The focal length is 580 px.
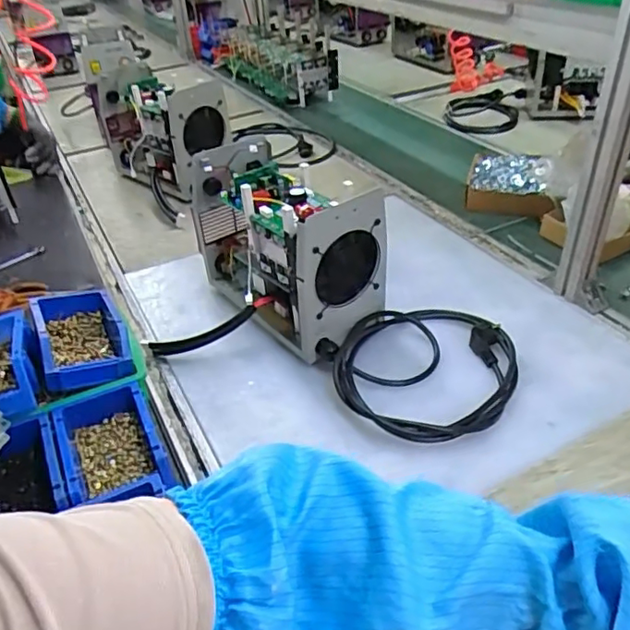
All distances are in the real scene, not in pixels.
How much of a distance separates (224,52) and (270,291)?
5.885 ft

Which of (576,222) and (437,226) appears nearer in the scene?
(576,222)

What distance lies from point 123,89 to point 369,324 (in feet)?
2.975

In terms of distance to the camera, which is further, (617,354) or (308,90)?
(308,90)

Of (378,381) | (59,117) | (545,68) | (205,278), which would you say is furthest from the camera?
(59,117)

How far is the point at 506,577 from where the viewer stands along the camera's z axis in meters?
0.256

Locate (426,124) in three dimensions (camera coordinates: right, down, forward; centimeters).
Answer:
(31.9, -54.6, 166.6)

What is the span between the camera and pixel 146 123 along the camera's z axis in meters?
1.343

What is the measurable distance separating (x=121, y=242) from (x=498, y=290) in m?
0.750

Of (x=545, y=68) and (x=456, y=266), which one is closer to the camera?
(x=456, y=266)

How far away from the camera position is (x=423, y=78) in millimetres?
2024

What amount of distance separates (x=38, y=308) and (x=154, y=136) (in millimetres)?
700

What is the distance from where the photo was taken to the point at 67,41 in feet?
7.744

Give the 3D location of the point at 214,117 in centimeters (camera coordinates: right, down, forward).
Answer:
(-21.0, -41.3, 122.0)

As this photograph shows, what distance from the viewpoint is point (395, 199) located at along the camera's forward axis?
1265mm

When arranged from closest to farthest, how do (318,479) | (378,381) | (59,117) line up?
1. (318,479)
2. (378,381)
3. (59,117)

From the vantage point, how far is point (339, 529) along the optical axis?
0.914 ft

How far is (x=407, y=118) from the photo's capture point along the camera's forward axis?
5.453ft

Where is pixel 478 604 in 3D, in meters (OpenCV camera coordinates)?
(0.071, 0.126, 0.254)

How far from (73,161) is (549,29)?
127.9 centimetres

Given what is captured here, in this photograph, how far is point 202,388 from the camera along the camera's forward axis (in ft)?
2.803

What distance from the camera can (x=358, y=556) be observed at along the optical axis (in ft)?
0.890

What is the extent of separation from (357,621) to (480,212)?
3.375 ft
